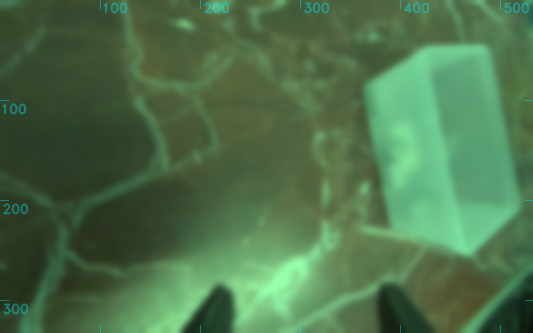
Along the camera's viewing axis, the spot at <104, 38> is 15.9cm out.
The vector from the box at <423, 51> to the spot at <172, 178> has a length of 18.3cm.
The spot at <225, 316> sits 9.4cm from the camera.
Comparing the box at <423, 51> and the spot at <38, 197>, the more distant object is the box at <423, 51>.
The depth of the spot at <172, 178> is 17.2cm.
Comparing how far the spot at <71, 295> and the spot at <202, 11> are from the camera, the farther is the spot at <202, 11>.
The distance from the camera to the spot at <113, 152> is 16.0cm.
